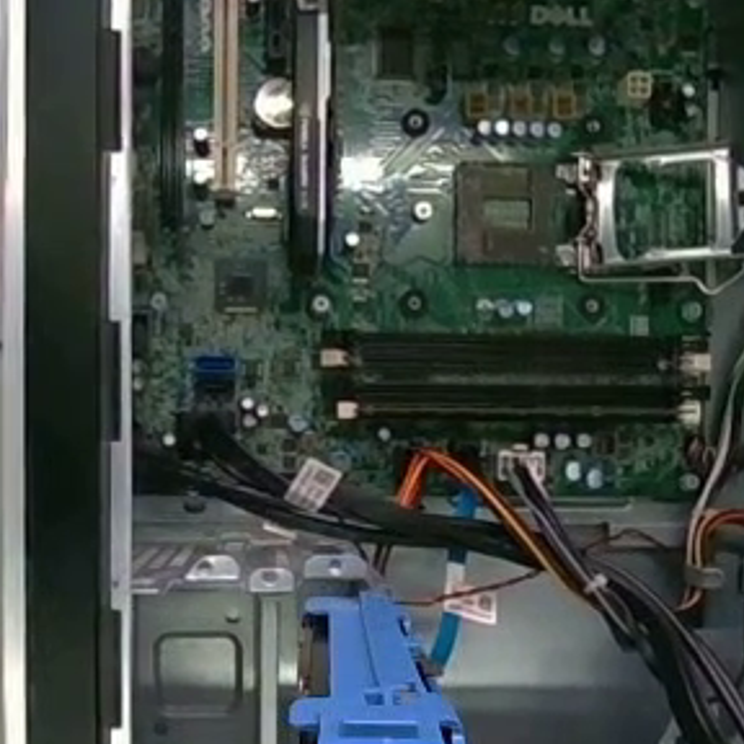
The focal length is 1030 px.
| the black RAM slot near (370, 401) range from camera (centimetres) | 41 |
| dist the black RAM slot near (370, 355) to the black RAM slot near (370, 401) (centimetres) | 2 |
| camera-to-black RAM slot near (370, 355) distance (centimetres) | 42 |
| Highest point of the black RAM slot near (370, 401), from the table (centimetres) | 3 |
